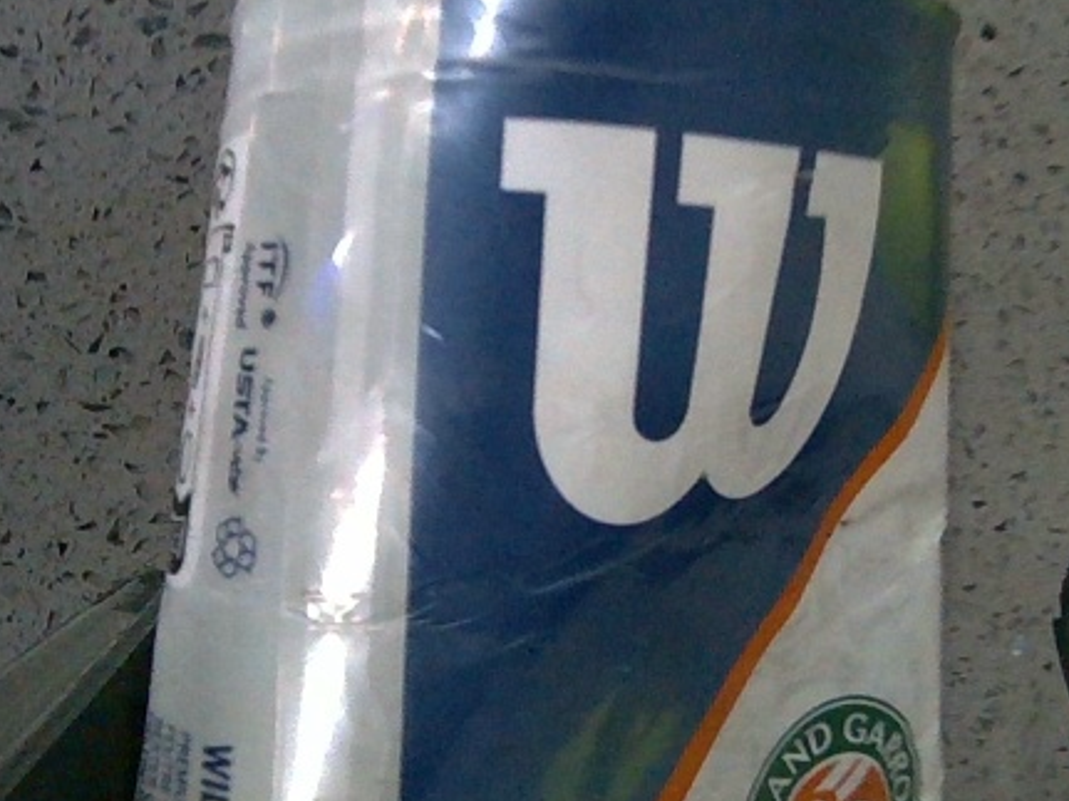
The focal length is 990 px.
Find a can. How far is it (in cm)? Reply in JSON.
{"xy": [551, 621], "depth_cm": 7.0}
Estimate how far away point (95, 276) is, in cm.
12.5
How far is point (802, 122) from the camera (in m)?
0.073
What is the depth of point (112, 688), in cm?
7.9
